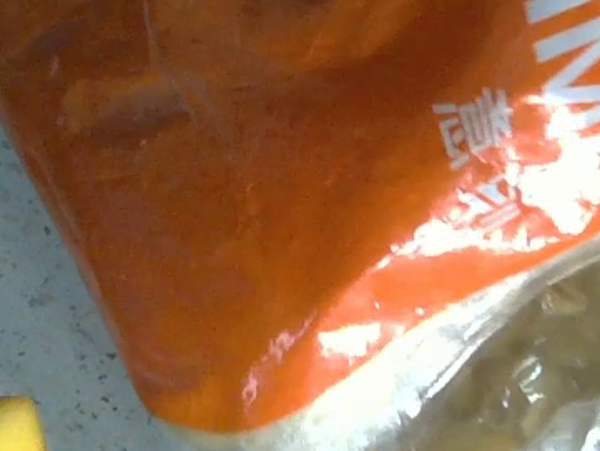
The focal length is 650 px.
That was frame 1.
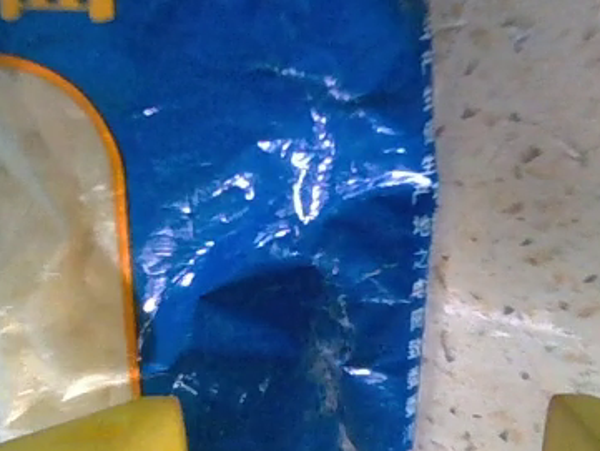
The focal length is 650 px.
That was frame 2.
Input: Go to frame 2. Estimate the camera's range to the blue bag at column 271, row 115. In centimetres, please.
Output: 8.4cm
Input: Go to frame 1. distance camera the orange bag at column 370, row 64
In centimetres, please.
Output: 9.5cm
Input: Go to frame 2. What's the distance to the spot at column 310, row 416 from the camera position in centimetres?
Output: 10.5cm
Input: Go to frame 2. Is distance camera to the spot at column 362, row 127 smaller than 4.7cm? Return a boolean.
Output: False
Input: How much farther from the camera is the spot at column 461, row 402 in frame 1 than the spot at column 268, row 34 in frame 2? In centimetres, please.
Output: 6.6cm
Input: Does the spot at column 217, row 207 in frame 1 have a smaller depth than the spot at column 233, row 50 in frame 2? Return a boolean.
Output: False
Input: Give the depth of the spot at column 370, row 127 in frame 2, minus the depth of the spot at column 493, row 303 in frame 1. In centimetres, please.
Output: -3.3cm
